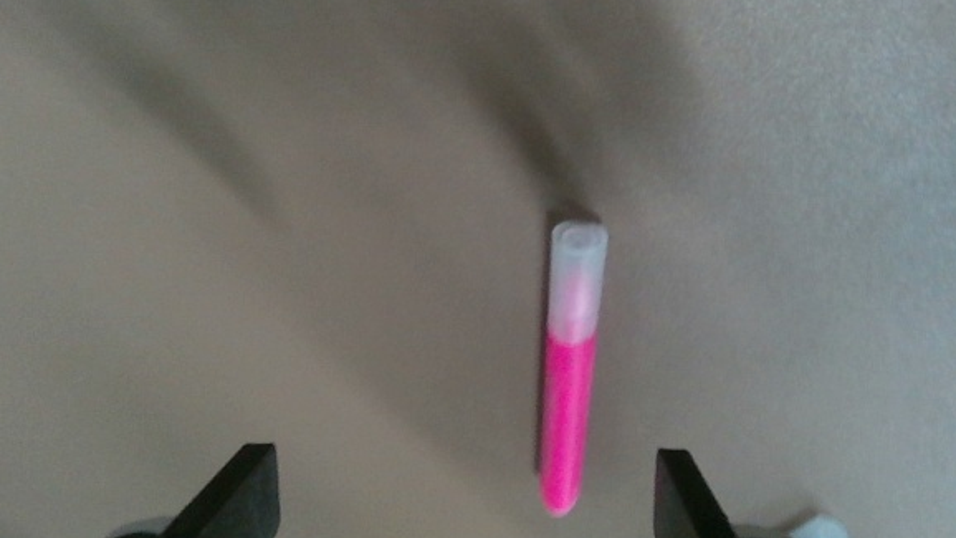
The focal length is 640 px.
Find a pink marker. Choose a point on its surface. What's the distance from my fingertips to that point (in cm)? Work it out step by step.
Where the fingertips would meet: at (467, 487), depth ≈ 16.4 cm
Pink marker: at (578, 242), depth ≈ 17.6 cm
Ahead = object depth - fingertip depth = 17.6 - 16.4 = 1.2 cm
Right of the fingertips ≈ 3.0 cm
Down from the fingertips ≈ -6.3 cm
Total distance = sqrt(ahead^2 + right^2 + down^2) = sqrt(1.2^2 + 3.0^2 + (-6.3)^2) = 7.1 cm
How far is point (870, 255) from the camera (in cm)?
17.1
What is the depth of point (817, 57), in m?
0.142
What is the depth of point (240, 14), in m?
0.158
